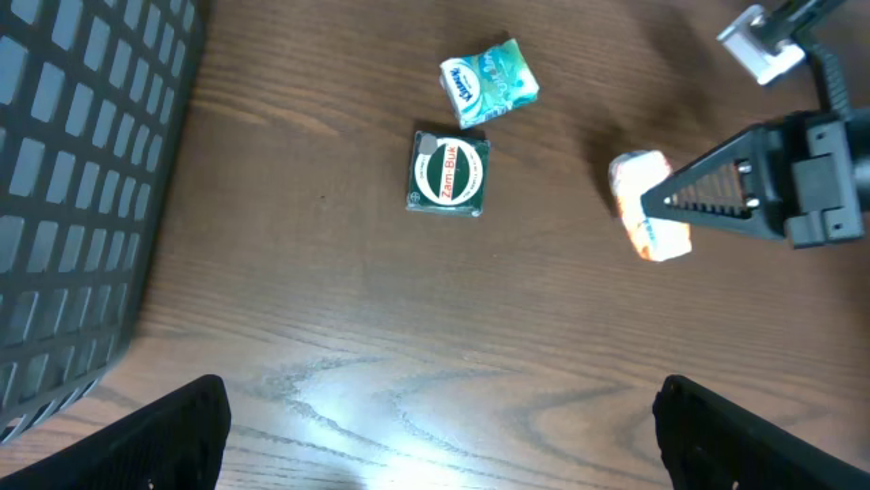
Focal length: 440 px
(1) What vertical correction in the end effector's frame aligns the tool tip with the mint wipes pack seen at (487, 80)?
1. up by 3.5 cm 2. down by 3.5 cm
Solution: 1. up by 3.5 cm
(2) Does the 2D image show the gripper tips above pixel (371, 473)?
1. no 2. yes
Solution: 2. yes
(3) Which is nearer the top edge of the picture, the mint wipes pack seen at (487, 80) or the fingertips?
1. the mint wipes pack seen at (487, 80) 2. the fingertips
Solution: 1. the mint wipes pack seen at (487, 80)
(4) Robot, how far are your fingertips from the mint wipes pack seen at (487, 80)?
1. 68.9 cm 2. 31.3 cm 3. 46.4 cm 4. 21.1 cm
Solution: 2. 31.3 cm
